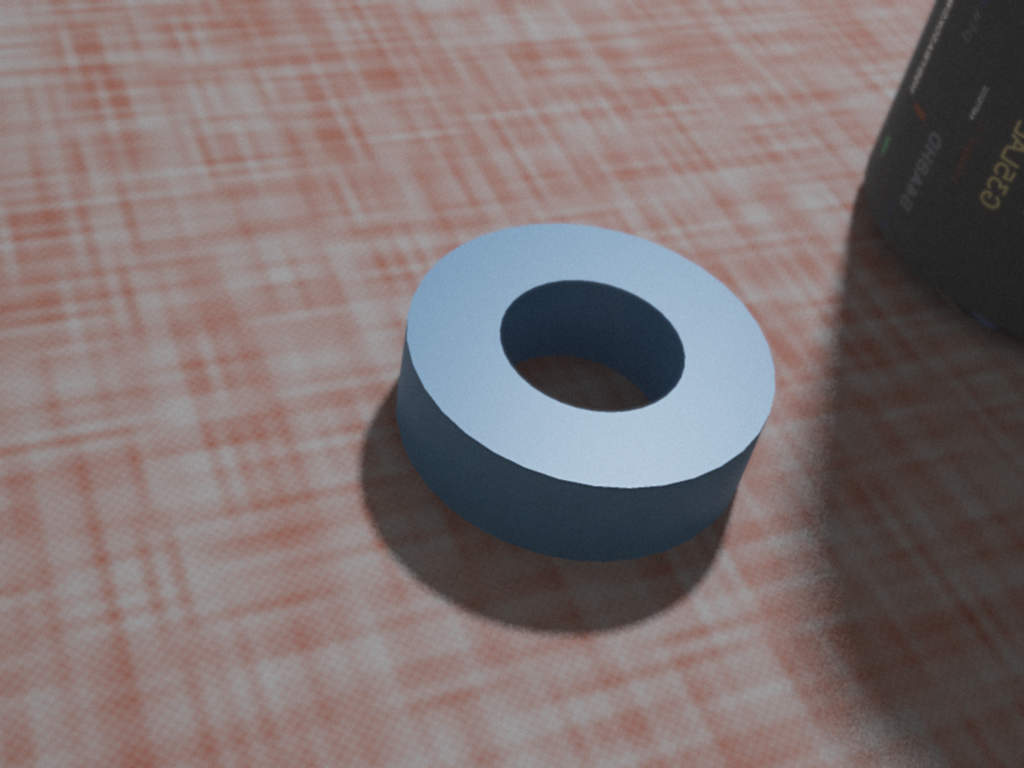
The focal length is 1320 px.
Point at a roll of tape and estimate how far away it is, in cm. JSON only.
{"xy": [552, 448], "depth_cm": 20.4}
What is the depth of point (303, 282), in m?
0.250
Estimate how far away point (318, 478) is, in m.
0.218
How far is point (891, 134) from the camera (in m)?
0.277
